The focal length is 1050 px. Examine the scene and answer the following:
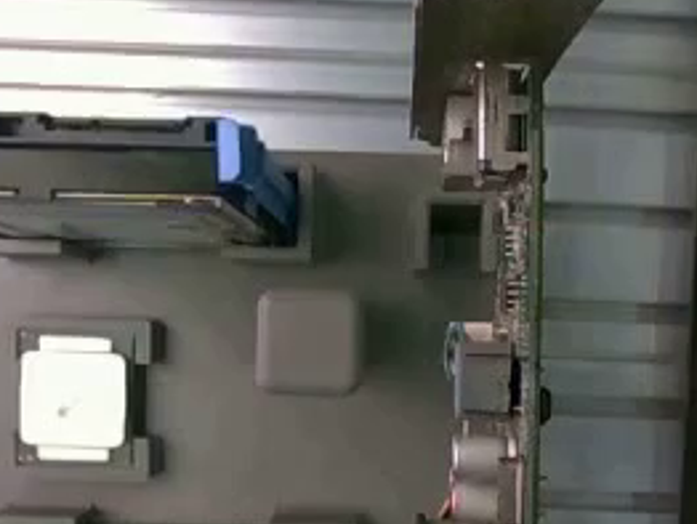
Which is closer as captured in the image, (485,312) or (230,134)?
(230,134)

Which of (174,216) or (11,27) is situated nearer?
(174,216)

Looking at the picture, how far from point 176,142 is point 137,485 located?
0.637ft

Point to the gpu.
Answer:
[496, 394]

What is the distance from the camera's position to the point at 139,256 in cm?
43.7

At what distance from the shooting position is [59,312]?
437 mm

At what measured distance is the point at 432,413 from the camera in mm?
428

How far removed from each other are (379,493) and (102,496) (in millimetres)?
114

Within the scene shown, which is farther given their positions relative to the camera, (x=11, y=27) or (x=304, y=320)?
(x=11, y=27)

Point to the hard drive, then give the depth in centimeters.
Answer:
(49, 166), 29.0 centimeters

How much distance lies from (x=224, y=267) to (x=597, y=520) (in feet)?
0.616

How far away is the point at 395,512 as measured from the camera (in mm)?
426

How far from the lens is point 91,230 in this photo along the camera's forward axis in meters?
0.368

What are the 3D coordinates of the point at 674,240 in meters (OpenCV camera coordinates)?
(0.136, -0.009, 0.432)

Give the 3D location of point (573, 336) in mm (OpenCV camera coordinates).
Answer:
(94, 31, 433)

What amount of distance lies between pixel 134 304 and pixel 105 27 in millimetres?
116

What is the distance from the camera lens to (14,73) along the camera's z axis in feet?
1.493

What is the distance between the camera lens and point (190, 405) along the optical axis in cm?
43.4

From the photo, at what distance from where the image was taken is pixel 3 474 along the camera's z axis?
0.433 meters

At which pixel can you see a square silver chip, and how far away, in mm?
(75, 400), 421 mm
